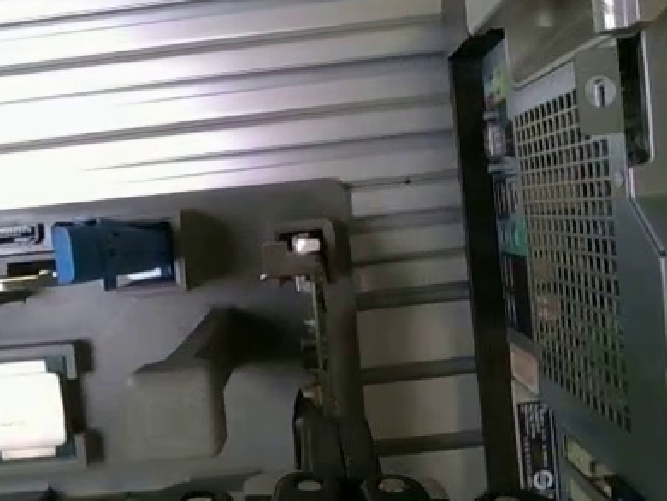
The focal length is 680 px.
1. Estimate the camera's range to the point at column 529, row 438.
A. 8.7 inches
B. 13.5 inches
B
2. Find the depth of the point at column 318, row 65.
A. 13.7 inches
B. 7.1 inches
A
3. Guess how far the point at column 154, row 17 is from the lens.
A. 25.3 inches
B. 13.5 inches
B
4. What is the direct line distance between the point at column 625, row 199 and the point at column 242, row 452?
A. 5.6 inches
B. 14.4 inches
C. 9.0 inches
C
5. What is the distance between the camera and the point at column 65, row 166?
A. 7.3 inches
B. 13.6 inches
B
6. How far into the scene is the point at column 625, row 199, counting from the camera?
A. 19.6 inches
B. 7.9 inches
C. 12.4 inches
B
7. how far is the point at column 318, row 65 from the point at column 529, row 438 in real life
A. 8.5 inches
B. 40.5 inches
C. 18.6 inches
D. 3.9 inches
A
